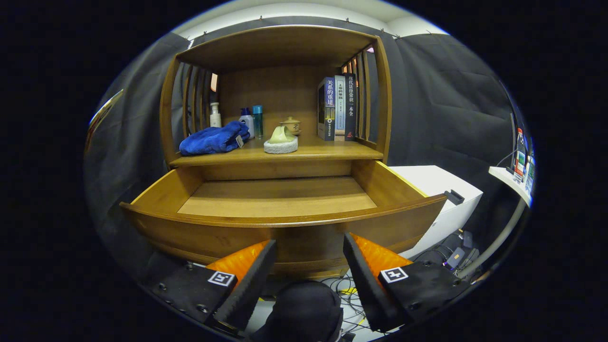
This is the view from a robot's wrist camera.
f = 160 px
**Question:** What distance separates the white bottle at [215, 115] from the camera?
(A) 233 mm (B) 490 mm
**Answer:** (B)

**Question:** What distance separates the crumpled blue towel at [213, 138] from the camera?
(A) 593 mm (B) 187 mm (C) 105 mm (D) 333 mm
**Answer:** (D)

**Question:** What distance separates the countertop at [332, 151] from the camera?
(A) 346 mm (B) 548 mm
**Answer:** (A)

**Question:** What distance separates the white box at [441, 190] from the camera?
(A) 232 mm (B) 762 mm (C) 420 mm
**Answer:** (C)

**Question:** What distance separates the drawer at [285, 223] from the camera?
(A) 131 mm (B) 78 mm
**Answer:** (A)

**Question:** What distance separates point [373, 256] from the camera?
(A) 145 mm (B) 96 mm
**Answer:** (B)

**Question:** Check which of point [302, 140] and point [387, 86] is farther from the camera.
(A) point [387, 86] (B) point [302, 140]
**Answer:** (B)

